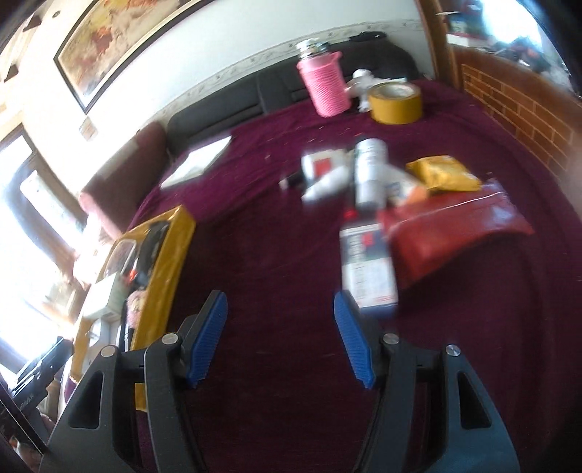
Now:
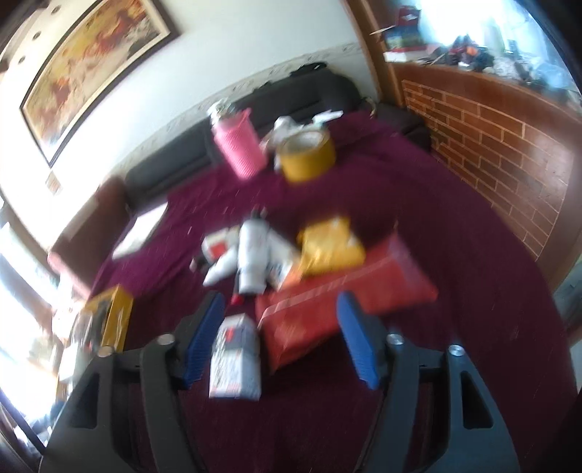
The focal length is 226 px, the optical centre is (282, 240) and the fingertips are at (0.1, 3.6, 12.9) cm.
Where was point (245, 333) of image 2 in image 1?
[383, 241]
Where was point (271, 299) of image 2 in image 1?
[399, 213]
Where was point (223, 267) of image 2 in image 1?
[330, 183]
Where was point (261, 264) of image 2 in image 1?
[382, 181]
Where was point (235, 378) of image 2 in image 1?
[385, 286]
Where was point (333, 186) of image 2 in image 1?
[427, 133]
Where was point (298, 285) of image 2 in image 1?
[427, 202]
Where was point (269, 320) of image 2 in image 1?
[404, 230]
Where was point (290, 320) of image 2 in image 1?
[426, 231]
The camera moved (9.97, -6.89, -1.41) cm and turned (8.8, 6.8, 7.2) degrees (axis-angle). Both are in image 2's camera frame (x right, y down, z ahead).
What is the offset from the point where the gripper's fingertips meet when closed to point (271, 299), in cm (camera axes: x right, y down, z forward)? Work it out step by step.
In image 1: (399, 213)
Lens distortion: too large to triangulate
Depth ≈ 22.7 cm
Right of the camera ≈ -1.1 cm
Down from the camera ≈ 6.1 cm
From the fingertips = (right, down, depth) - fingertips = (-1.1, 6.1, 22.7) - (0.1, 3.6, 12.9) = (-1.2, 2.5, 9.8) cm
Is that point where the fingertips would close? no
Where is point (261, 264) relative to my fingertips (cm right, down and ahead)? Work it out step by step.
In image 1: (382, 181)
Lens distortion: too large to triangulate
Depth ≈ 25.2 cm
Right of the camera = (x - centre x) * depth / focal length = (261 - 282) * 25.2 / 226 = -2.3 cm
Down from the camera = (y - centre y) * depth / focal length = (264 - 240) * 25.2 / 226 = 2.7 cm
From the fingertips = (right, down, depth) - fingertips = (-2.3, 2.7, 25.2) - (0.1, 3.6, 12.9) = (-2.4, -0.9, 12.3) cm
Is that point where the fingertips would close? no
